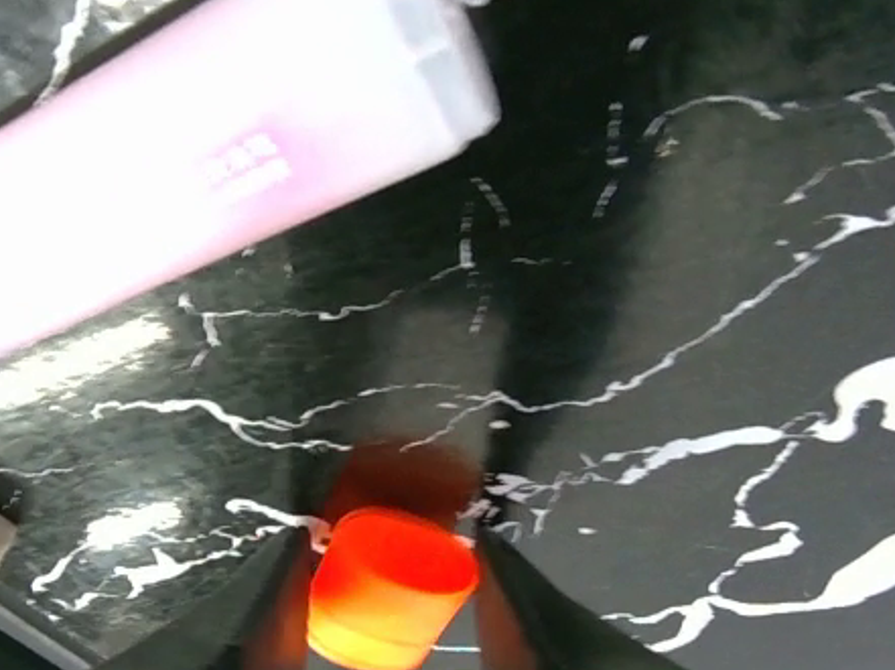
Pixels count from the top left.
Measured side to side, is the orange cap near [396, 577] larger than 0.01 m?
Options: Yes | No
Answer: Yes
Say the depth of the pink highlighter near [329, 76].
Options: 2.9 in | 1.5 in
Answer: 2.9 in
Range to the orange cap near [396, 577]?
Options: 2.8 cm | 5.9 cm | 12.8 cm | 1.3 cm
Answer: 12.8 cm
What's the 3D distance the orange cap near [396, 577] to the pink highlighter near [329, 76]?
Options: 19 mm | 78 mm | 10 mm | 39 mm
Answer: 78 mm
